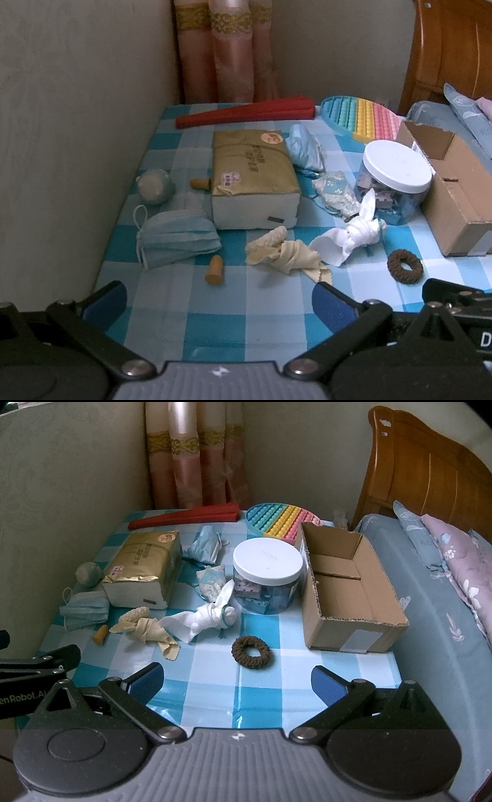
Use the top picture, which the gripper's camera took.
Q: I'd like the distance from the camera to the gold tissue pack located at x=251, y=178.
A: It's 30.1 cm away.
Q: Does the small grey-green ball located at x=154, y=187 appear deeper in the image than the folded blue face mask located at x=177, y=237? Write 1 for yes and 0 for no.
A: 1
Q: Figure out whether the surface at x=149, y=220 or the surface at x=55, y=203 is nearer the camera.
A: The surface at x=55, y=203 is closer.
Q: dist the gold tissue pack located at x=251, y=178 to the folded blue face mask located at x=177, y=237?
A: That's roughly 9.9 cm.
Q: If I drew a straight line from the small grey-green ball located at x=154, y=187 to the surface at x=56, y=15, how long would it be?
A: 22.6 cm
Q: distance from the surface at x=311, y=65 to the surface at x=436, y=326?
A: Close to 125.8 cm.
